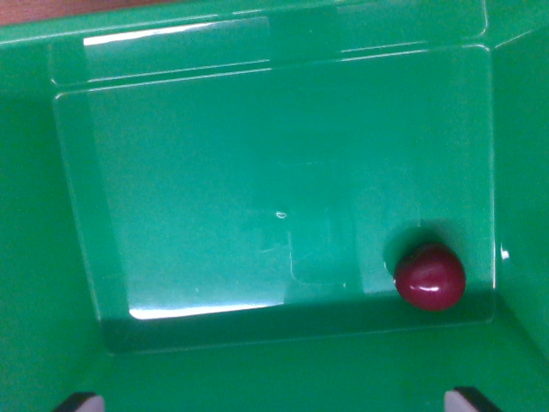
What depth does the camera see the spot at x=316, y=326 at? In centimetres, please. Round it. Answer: The depth is 45 cm.
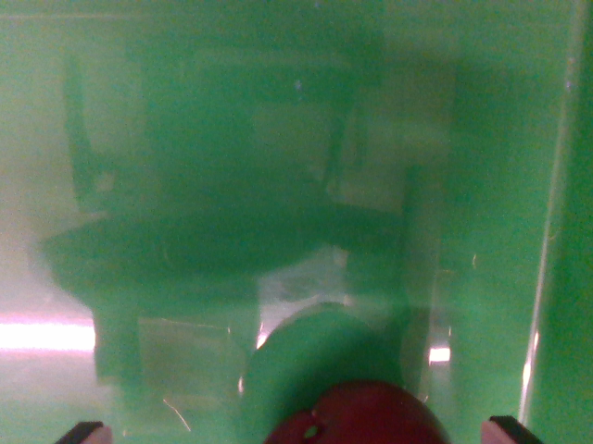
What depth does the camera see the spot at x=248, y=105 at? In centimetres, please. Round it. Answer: The depth is 14 cm.
